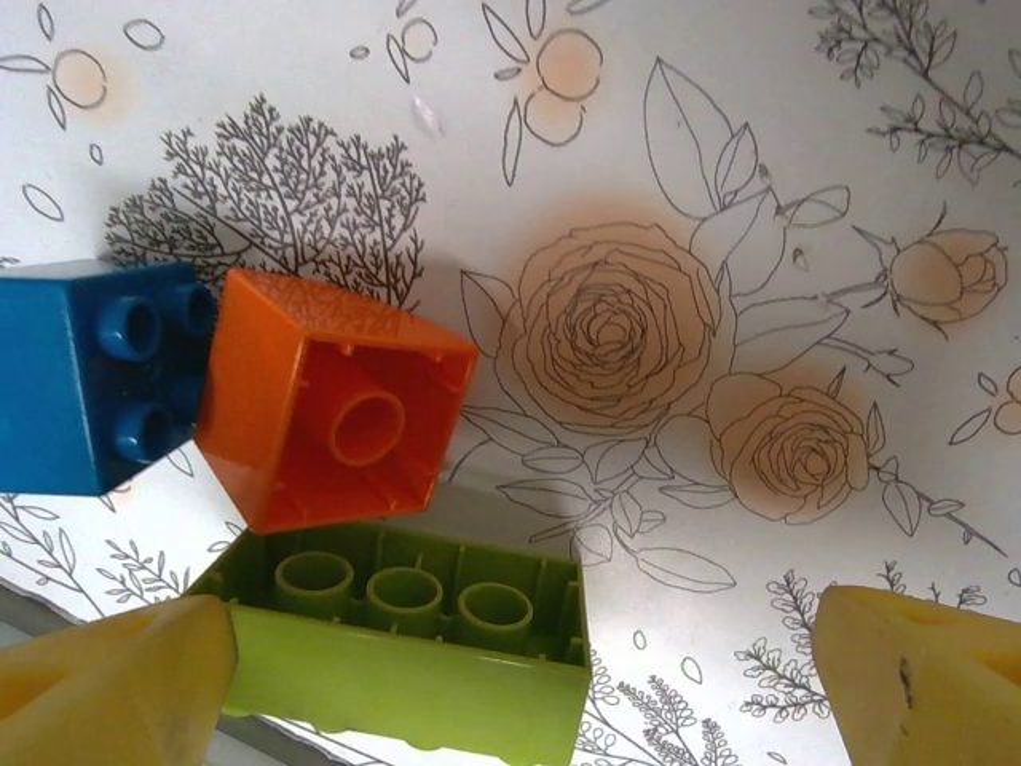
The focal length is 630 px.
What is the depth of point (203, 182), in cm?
10.7
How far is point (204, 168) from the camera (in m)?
0.106
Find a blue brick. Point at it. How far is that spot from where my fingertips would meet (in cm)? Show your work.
Where the fingertips would meet: pixel (523, 619), depth ≈ 9.3 cm
Blue brick: pixel (104, 342), depth ≈ 8.6 cm
Ahead = object depth - fingertip depth = 8.6 - 9.3 = -0.7 cm
Right of the fingertips ≈ -5.8 cm
Down from the fingertips ≈ -4.1 cm
Straight-line distance = sqrt(ahead^2 + right^2 + down^2) = sqrt((-0.7)^2 + (-5.8)^2 + (-4.1)^2) = 7.1 cm
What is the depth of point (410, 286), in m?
0.110
